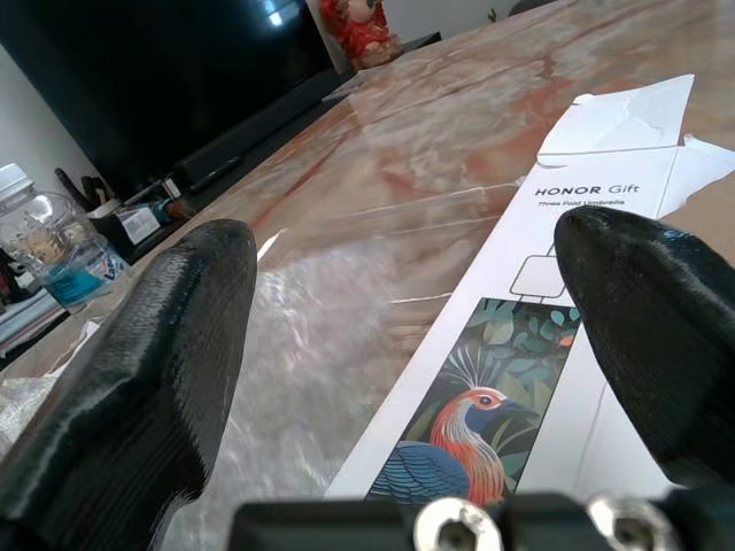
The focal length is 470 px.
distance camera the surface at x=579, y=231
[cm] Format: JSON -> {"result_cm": 8.8}
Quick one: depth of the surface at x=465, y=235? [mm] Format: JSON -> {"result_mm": 247}
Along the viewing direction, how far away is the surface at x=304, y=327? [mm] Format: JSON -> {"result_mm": 236}
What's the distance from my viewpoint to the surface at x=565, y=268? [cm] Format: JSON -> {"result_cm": 9.8}
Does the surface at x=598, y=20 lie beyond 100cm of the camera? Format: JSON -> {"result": false}
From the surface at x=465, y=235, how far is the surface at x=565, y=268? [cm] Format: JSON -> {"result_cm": 15.1}
